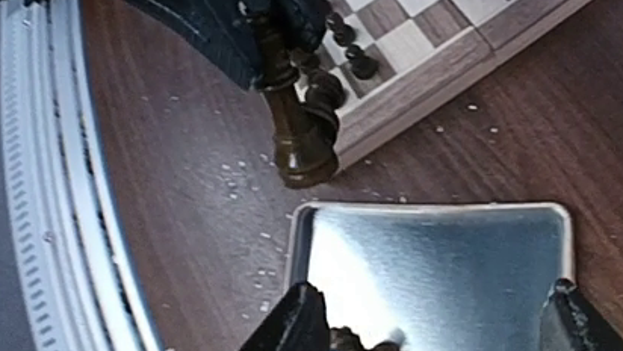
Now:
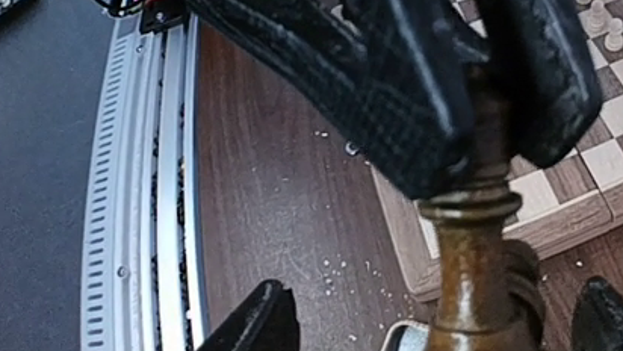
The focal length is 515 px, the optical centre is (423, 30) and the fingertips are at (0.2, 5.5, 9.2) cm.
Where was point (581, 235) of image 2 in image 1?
[464, 74]
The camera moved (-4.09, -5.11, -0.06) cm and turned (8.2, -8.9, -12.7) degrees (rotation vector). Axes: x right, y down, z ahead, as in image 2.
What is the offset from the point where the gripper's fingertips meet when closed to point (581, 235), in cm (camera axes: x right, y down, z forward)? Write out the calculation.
Match in image 1: (464, 74)
Lens distortion: too large to triangulate
Estimated depth ~ 30.9 cm
Right of the camera ~ 10.4 cm
Down from the camera ~ 13.4 cm
Offset = (right, down, depth) - fingertips = (10.4, 13.4, 30.9) - (0.2, 5.5, 9.2) = (10.2, 7.9, 21.7) cm
Between the fingers? no
